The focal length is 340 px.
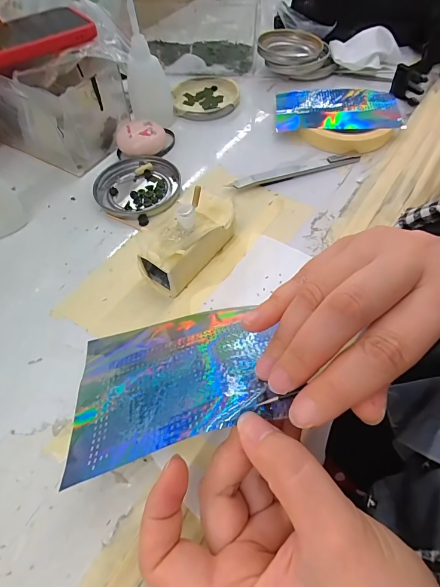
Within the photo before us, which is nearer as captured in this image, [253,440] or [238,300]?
[253,440]

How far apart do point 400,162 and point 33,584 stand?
0.398 m

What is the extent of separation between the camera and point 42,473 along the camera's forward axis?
0.632ft

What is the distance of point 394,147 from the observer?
1.076ft

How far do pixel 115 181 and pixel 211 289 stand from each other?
16.0 cm

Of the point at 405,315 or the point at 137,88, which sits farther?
the point at 137,88

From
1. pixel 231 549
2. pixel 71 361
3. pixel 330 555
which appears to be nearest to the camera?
pixel 330 555

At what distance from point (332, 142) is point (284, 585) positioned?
0.341 m

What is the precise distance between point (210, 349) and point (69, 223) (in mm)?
192

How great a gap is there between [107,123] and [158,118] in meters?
0.063

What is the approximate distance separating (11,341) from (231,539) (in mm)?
192

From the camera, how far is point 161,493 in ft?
0.466

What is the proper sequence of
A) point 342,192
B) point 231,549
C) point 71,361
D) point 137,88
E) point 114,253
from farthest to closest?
point 137,88 → point 342,192 → point 114,253 → point 71,361 → point 231,549

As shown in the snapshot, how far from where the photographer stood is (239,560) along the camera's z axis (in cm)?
13.6

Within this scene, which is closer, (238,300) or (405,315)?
(405,315)

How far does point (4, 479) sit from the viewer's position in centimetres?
19.2

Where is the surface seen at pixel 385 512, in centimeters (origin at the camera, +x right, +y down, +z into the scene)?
(15.7, 20.8, 32.0)

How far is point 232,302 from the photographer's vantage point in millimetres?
247

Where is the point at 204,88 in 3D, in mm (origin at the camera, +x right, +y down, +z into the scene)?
(-20, -255, 420)

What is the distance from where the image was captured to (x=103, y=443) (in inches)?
6.46

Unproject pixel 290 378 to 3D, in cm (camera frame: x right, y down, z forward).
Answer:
(3.0, 3.6, 14.3)

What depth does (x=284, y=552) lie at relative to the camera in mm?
131

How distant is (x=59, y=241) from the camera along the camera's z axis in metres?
0.288
